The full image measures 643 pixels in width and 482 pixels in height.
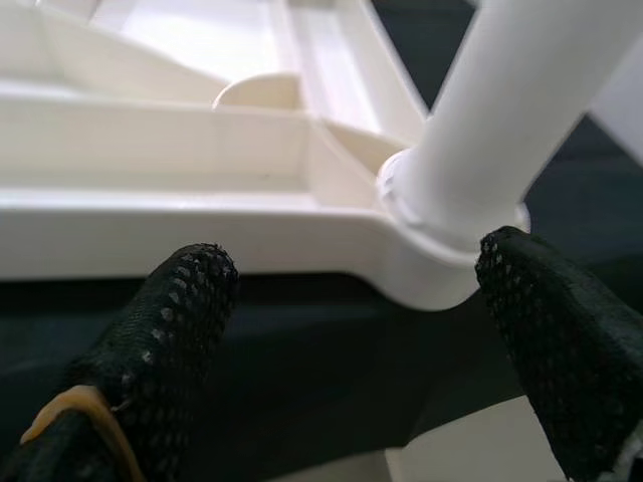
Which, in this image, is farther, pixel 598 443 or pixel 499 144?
pixel 499 144

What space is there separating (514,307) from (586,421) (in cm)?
2.5

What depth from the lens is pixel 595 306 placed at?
65mm

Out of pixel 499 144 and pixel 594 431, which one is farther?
pixel 499 144

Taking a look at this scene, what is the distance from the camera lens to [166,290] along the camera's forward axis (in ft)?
0.24

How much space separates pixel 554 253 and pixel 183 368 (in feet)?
0.24

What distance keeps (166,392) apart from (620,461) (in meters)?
0.07

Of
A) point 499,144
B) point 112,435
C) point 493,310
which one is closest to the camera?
point 112,435

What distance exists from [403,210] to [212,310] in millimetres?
112

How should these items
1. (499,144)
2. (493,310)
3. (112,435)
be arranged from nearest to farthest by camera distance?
(112,435)
(493,310)
(499,144)

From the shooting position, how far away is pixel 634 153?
0.32 metres

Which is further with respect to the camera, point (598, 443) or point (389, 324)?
point (389, 324)

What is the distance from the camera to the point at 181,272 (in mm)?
79

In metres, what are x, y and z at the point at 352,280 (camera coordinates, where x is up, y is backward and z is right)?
(-0.021, -0.195, 0.015)

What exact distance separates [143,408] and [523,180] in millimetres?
148

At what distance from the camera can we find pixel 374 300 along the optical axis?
0.624 ft

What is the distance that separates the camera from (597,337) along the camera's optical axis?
0.198ft

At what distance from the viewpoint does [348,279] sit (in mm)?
195

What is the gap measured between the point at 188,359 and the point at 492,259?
69mm

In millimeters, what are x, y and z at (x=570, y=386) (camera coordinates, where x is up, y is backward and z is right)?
(-24, -65, 40)

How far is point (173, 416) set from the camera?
0.210 feet

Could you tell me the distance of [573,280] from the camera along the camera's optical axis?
71 millimetres

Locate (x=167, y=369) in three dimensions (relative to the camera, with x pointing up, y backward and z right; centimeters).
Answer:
(-2.1, -6.3, -2.4)
